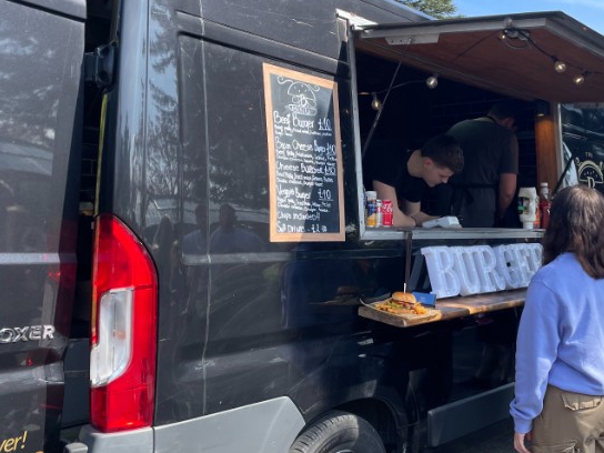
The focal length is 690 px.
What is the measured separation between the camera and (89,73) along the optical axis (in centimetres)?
227

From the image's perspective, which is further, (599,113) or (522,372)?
(599,113)

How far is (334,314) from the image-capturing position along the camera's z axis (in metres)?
2.81

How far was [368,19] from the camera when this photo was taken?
10.3 feet

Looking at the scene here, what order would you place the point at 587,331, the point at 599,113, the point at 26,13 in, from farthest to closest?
the point at 599,113
the point at 587,331
the point at 26,13

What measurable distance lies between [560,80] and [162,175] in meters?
3.02

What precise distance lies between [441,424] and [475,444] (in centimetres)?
49

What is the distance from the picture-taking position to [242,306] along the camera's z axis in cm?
244

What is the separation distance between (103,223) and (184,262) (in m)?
0.28

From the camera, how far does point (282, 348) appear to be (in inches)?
102

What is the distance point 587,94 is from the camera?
4722 mm

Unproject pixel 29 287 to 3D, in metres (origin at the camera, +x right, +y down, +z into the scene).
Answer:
(-0.80, 0.18, 2.12)

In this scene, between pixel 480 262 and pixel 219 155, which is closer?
pixel 219 155

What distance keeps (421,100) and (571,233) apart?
327 centimetres

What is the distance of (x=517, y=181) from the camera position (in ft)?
17.3

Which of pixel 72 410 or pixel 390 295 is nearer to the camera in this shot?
pixel 72 410

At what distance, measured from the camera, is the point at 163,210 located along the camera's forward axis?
2.25m

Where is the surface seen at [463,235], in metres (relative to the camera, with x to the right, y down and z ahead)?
(0.86, 0.05, 3.60)

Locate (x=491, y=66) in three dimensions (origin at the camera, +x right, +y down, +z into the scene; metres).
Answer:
(1.15, -0.97, 4.07)

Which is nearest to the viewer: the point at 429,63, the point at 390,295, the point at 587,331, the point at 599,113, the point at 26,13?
the point at 26,13

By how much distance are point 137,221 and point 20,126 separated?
1.41 ft

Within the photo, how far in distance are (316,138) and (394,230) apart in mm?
648

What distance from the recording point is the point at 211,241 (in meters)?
2.37
